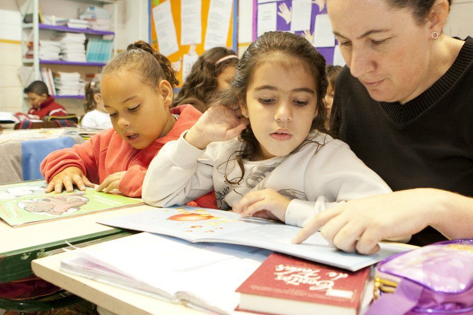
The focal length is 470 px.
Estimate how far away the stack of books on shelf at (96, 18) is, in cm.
573.4
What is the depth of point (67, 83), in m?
5.51
